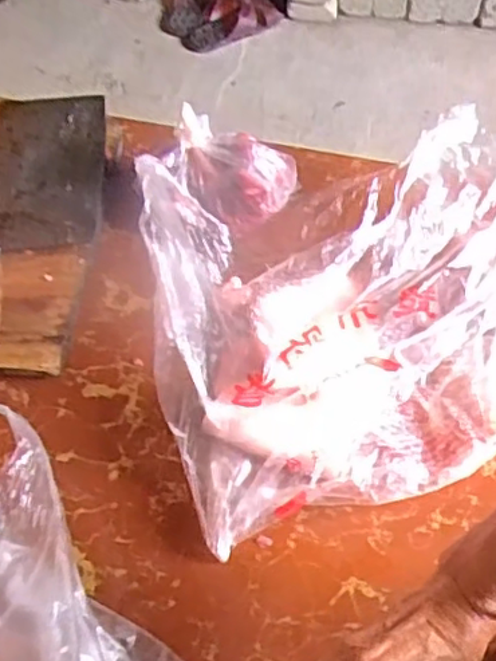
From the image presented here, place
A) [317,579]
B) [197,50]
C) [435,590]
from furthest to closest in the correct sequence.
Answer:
[197,50], [317,579], [435,590]

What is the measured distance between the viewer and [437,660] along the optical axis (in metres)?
0.366

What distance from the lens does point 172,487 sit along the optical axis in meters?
0.568

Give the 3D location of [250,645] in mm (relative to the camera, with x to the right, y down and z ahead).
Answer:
(1, 216, 499)

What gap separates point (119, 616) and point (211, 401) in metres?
0.165

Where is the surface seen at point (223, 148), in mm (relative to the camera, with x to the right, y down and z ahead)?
(-20, -154, 655)

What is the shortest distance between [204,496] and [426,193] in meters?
0.285

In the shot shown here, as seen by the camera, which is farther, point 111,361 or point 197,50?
point 197,50

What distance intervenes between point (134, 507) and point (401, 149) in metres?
1.216

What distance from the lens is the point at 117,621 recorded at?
1.691 ft

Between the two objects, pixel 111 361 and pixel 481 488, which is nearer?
pixel 481 488

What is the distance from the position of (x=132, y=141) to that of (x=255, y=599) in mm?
462

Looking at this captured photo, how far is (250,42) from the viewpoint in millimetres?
1716

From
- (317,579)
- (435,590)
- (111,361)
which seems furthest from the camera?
(111,361)

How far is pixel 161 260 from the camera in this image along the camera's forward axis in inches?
21.82

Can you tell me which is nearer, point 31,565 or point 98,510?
point 31,565

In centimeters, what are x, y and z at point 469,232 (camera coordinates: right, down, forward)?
(17.4, -7.6, 58.3)

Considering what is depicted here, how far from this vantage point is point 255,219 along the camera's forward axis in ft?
2.155

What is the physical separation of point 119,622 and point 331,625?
0.484 feet

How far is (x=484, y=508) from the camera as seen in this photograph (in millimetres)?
536

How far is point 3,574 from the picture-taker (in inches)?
18.21

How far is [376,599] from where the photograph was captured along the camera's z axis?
20.00 inches

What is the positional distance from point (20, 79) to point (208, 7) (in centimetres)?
44.8
